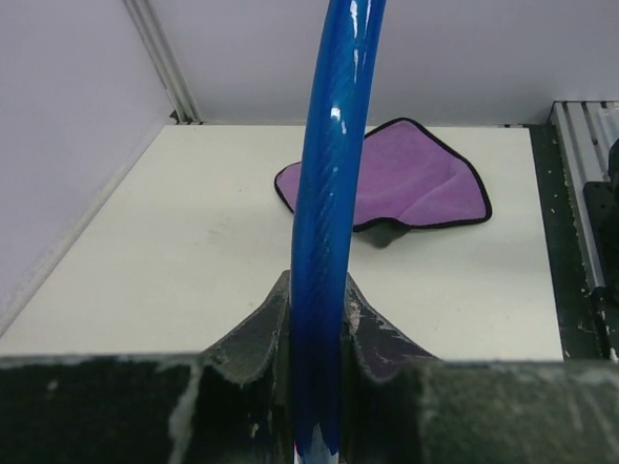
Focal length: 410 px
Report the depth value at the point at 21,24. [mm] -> Roughly 568 mm from the viewpoint.
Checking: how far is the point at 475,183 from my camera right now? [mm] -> Close to 582 mm.
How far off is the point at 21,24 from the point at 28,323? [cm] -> ~41.3 cm
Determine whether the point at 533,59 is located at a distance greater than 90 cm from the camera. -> Nope
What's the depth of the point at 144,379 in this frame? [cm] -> The point at 144,379 sits about 3.4 cm away.
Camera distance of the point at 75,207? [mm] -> Somewhere near 676 mm.
